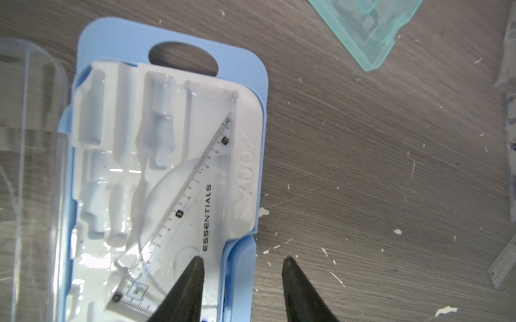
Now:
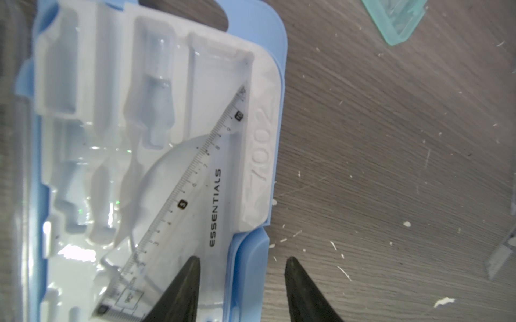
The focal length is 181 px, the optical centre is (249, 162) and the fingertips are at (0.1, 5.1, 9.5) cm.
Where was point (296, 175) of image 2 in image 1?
[285, 187]
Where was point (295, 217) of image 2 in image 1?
[286, 226]
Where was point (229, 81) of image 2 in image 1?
[218, 114]
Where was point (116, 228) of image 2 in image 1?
[127, 234]
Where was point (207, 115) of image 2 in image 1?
[201, 141]
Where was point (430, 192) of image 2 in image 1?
[419, 201]
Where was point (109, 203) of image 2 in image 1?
[122, 214]
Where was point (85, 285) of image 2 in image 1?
[101, 283]
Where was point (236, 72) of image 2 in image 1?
[224, 106]
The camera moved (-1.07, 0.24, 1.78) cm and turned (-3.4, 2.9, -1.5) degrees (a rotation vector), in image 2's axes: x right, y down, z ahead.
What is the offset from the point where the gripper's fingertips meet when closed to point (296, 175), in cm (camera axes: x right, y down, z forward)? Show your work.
In image 1: (285, 187)
Lens distortion: small
With the camera's turn undone = (285, 187) rotated by (3.4, -2.9, 1.5) degrees = (275, 177)
Disparity in x = 275 − 296 = -21 px
Pixels from centre = 275 − 249 = 26 px
Depth = (focal length × move right − pixels from centre × move ahead) ÷ disparity = (181 × (-1.07) − 26 × 1.78) ÷ (-21) = (-193.67 − 46.28) ÷ (-21) = -239.95 ÷ (-21) = 11.4 cm
Right of the camera = (x − centre x) × depth ÷ focal length = (296 − 249) × 11.4 ÷ 181 = 3.0 cm
Down from the camera = (y − centre y) × depth ÷ focal length = (175 − 162) × 11.4 ÷ 181 = 0.8 cm
From the fingertips = (right, down, depth) − fingertips = (3.0, 0.8, 11.4) − (0.1, 5.1, 9.5) = (2.9, -4.3, 1.9) cm
Would closing now pinch that exact spot? no
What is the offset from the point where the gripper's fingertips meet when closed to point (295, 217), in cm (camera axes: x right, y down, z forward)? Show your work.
In image 1: (286, 226)
Lens distortion: small
With the camera's turn undone = (286, 226) rotated by (3.4, -2.9, 1.5) degrees = (274, 214)
Disparity in x = 274 − 295 = -21 px
Pixels from centre = 274 − 249 = 25 px
Depth = (focal length × move right − pixels from centre × move ahead) ÷ disparity = (181 × (-1.07) − 25 × 1.78) ÷ (-21) = (-193.67 − 44.5) ÷ (-21) = -238.17 ÷ (-21) = 11.3 cm
Right of the camera ≈ 2.9 cm
Down from the camera ≈ 3.2 cm
From the fingertips = (right, down, depth) − fingertips = (2.9, 3.2, 11.3) − (0.1, 5.1, 9.5) = (2.8, -1.9, 1.8) cm
Would closing now pinch that exact spot? no
